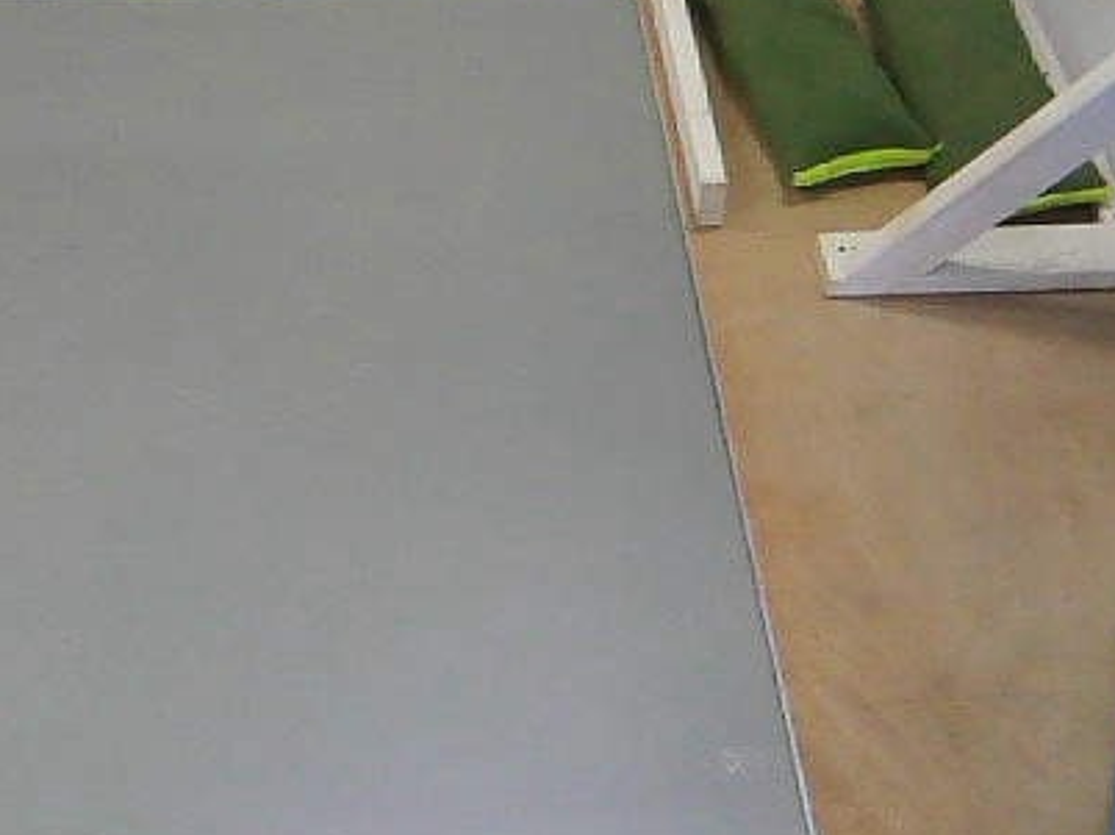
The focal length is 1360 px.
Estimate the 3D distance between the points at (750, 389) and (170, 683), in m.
0.711
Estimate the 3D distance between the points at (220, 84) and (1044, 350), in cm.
115.2
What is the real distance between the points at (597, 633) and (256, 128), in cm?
88.4
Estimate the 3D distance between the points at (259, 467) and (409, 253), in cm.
37.0
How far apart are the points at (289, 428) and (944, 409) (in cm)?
75.2
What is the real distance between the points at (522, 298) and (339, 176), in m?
0.336
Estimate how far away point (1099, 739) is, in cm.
129.7
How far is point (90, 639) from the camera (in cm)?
140.8
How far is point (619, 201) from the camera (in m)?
1.797
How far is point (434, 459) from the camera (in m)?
1.540
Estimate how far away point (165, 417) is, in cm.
156.7
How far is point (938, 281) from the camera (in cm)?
166.5
